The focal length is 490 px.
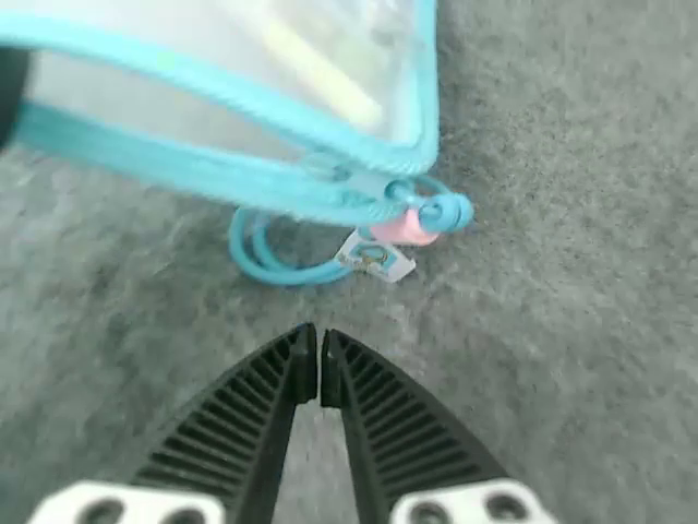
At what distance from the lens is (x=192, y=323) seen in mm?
217

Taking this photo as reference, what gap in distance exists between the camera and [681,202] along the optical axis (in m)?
0.24

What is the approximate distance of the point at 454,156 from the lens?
24.6 centimetres

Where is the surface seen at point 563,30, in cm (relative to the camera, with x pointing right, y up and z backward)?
(11.2, 12.8, -27.1)

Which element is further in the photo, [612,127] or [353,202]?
[612,127]

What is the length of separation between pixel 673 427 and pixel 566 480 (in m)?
0.06

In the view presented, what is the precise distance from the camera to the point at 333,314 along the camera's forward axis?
22.1cm

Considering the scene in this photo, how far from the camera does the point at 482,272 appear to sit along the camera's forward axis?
0.23 m

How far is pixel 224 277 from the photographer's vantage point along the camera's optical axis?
0.22 metres

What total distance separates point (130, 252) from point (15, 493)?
0.11 m

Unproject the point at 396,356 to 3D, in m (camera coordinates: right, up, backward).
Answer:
(0.016, -0.041, -0.217)

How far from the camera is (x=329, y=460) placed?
20.4 cm

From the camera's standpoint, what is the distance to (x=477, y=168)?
0.24 meters

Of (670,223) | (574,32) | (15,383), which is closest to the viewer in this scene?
(15,383)

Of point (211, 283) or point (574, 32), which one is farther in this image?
point (574, 32)

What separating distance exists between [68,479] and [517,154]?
0.25 m

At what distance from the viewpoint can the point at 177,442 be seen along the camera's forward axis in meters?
0.09

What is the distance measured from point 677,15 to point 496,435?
256 mm

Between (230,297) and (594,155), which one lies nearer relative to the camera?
(230,297)

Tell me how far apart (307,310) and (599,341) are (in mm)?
133

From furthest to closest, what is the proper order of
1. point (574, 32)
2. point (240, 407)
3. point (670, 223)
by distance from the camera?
1. point (574, 32)
2. point (670, 223)
3. point (240, 407)

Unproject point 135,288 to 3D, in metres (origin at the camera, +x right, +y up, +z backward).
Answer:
(-0.100, -0.012, -0.221)
